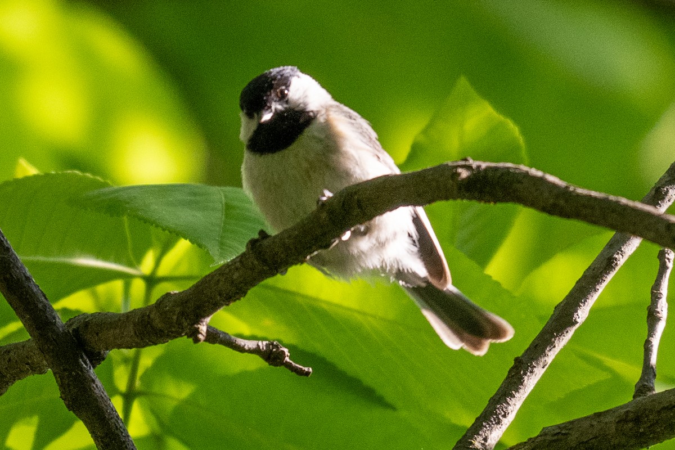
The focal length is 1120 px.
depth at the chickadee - 351 millimetres
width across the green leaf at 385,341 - 44 millimetres
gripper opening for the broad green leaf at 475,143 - 38 millimetres
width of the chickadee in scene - 42 millimetres
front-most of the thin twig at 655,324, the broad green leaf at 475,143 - the thin twig
